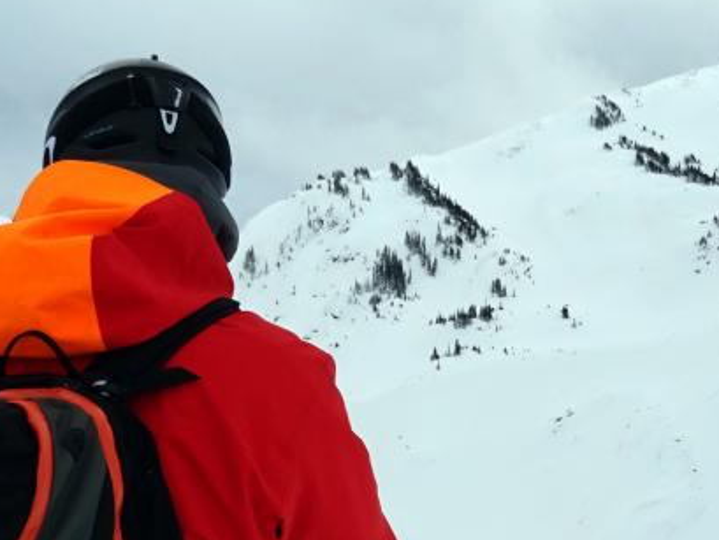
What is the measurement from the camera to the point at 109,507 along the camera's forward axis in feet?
5.36

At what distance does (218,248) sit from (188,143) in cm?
53

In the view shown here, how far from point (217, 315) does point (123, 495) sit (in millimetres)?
545

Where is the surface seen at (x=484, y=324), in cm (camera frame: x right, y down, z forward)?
(1175, 506, 7201)

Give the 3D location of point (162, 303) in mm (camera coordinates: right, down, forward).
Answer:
(-472, 92, 1979)

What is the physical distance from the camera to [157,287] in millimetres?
2002

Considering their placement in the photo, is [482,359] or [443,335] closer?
[482,359]

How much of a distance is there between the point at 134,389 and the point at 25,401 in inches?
9.2

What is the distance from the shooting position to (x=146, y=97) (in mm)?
2958

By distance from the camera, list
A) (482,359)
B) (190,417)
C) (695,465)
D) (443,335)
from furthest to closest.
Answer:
1. (443,335)
2. (482,359)
3. (695,465)
4. (190,417)

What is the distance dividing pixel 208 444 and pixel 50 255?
0.56 m

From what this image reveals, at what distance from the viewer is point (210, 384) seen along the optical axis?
195cm

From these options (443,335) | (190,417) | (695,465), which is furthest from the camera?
(443,335)

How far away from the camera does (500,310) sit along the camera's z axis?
7517 centimetres

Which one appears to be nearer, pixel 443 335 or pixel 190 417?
pixel 190 417

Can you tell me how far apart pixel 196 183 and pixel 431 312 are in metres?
77.4

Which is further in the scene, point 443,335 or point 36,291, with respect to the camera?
point 443,335

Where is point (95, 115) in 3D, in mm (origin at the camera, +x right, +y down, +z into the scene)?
(-888, -502, 2977)

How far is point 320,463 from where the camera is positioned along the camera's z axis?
81.4 inches

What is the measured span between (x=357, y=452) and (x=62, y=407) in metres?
0.84

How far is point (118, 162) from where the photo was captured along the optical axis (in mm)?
2675

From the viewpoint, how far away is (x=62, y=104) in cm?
304

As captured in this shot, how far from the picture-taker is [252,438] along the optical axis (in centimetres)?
197
